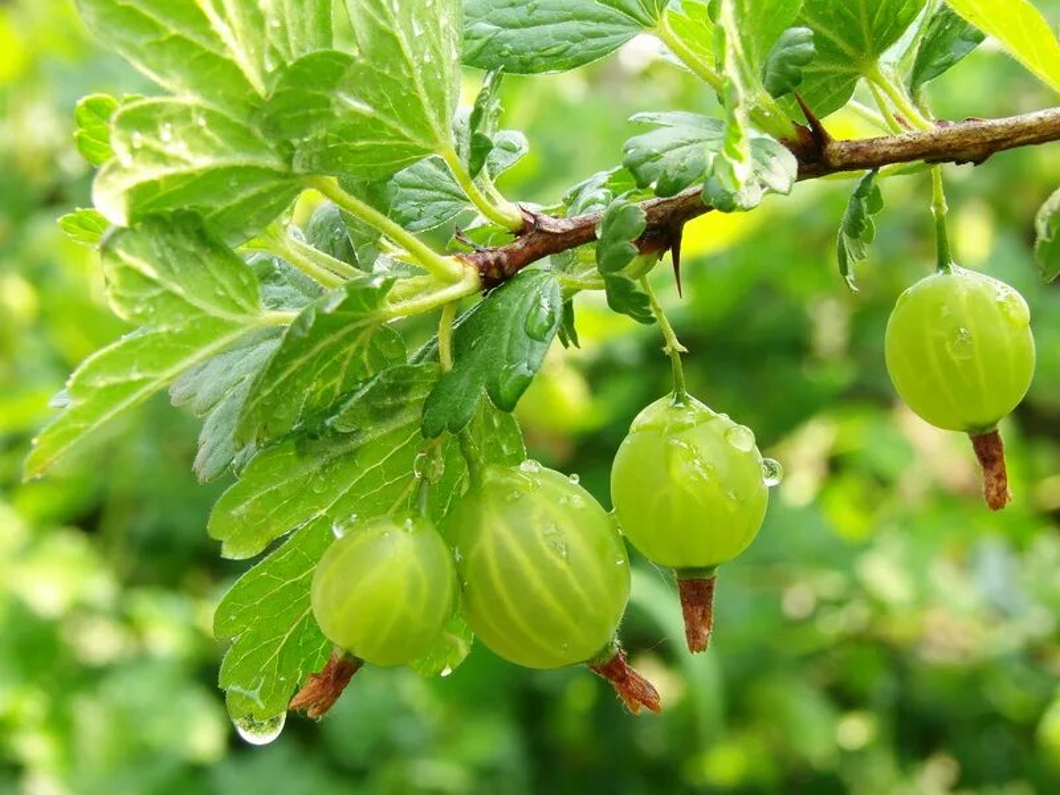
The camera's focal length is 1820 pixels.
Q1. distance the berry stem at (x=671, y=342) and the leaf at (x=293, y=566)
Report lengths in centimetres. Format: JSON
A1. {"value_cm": 4.3}

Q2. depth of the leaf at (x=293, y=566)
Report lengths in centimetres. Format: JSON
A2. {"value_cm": 17.5}

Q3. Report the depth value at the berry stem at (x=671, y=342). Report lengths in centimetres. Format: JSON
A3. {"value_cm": 18.0}

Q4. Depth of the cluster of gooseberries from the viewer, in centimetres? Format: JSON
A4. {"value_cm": 17.2}

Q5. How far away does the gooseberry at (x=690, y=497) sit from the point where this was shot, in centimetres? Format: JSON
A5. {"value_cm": 17.0}

